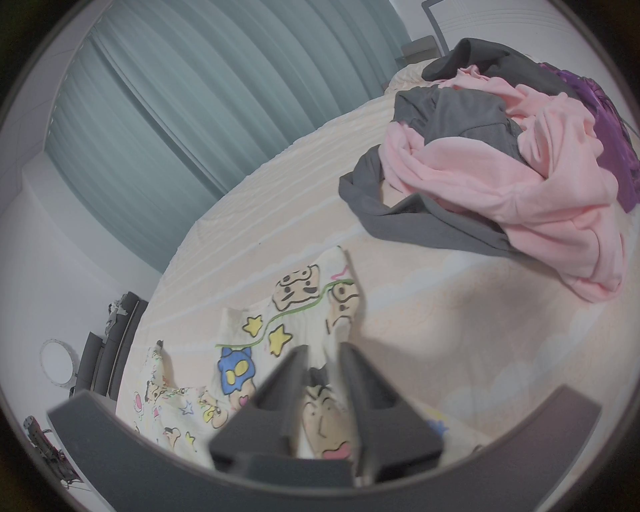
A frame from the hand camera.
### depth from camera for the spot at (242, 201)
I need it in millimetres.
539 millimetres

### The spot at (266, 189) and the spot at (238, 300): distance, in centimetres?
35.2 centimetres

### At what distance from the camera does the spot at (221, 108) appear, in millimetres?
797 millimetres

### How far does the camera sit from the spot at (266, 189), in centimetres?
45.4 centimetres

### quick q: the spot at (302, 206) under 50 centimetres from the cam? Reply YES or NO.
YES

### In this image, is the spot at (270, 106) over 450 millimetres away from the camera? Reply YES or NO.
YES

